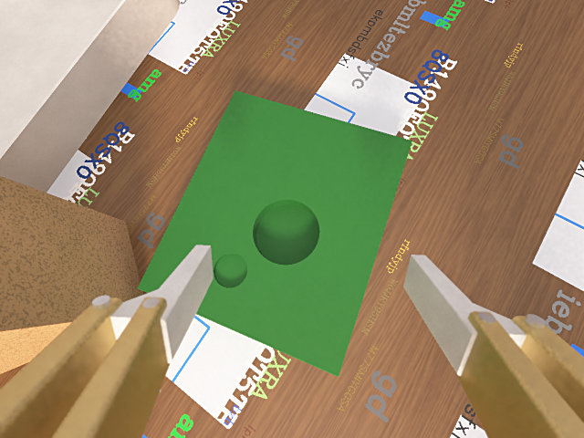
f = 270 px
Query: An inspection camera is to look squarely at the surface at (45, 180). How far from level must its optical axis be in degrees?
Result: 0 deg
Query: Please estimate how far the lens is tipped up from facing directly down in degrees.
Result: 15 deg
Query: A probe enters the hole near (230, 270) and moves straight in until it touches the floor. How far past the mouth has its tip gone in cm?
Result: 0.4 cm
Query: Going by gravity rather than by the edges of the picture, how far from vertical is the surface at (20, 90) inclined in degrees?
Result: 90 deg
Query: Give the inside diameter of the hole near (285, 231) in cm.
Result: 4.7 cm
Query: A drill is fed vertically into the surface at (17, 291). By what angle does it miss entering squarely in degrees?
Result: 90 deg
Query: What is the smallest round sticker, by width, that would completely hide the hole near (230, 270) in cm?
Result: 2.4 cm
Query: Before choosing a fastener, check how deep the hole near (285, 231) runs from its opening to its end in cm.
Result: 1.3 cm
